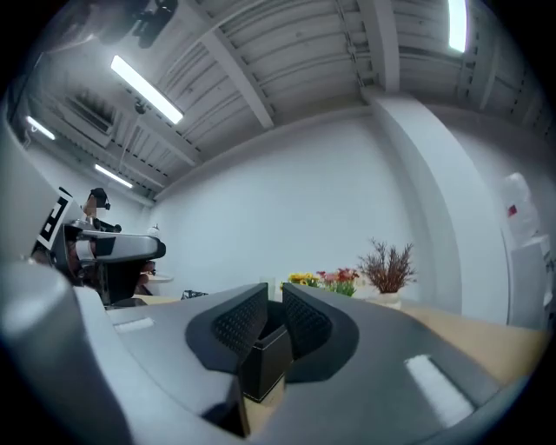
Q1. What's the z-distance of the spot at <192, 205> from the camera, in metres?
A1. 1.96 m

Q2. Relative to the camera, is the spot at <320, 106> farther off than the spot at <340, 183>? True or false?
A2. true

Q3. Could you estimate how far the spot at <280, 134> is from the camera, in metres?
A3. 1.63 m

Q4. camera distance: the spot at <230, 129> less than the spot at <159, 187>? True or false?
A4. true

Q5. Tell me how far into the scene the spot at <327, 218> sits, measured from the camera. In metres, please.
A5. 1.04 m

